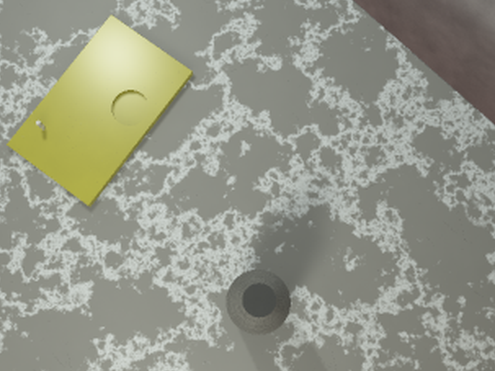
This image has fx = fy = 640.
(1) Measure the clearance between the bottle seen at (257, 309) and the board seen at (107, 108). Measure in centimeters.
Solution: 19.6
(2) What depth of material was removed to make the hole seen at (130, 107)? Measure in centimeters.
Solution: 0.5
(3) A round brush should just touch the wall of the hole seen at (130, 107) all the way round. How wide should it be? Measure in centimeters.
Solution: 4.5
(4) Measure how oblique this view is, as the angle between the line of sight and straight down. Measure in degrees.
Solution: 12
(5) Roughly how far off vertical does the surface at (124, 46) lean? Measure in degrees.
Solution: 90
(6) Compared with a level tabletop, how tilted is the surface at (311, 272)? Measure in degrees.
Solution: 0
